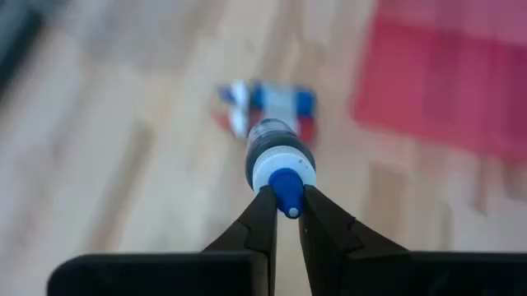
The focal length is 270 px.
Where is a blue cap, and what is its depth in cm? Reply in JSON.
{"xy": [286, 183], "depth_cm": 10.5}
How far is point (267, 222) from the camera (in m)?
0.073
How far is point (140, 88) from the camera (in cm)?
35.7
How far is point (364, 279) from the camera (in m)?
0.051
